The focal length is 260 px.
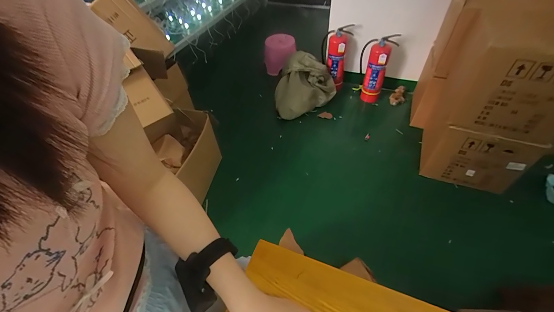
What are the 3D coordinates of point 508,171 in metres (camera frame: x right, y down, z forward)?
(1.090, 0.072, 1.218)

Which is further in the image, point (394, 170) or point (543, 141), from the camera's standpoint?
point (394, 170)

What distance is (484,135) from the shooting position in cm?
115.2

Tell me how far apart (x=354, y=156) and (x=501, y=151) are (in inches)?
27.55

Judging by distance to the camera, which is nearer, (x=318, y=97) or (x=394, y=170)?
(x=394, y=170)

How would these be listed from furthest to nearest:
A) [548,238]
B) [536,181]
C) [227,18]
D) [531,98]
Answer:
1. [227,18]
2. [536,181]
3. [548,238]
4. [531,98]

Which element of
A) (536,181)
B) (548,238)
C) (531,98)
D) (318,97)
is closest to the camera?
(531,98)

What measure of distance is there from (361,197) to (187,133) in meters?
1.03

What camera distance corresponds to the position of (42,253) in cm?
16.9

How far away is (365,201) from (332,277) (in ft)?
3.83

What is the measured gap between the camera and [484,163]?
1.24 metres

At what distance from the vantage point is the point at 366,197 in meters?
1.50

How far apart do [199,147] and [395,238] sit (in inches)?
45.88

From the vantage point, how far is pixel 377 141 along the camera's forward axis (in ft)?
5.43

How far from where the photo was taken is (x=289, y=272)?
41.4cm

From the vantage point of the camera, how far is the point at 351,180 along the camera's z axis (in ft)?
5.06

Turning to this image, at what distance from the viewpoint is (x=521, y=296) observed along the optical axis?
2.748ft

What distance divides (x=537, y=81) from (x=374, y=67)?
2.913 feet

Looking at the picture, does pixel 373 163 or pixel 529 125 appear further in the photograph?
pixel 373 163

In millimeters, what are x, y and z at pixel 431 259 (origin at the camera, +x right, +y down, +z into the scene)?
(793, 528, 1328)

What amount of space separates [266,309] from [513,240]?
4.820ft

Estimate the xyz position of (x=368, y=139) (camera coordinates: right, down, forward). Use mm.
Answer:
(578, -106, 1632)

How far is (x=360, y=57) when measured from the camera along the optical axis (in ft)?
5.94
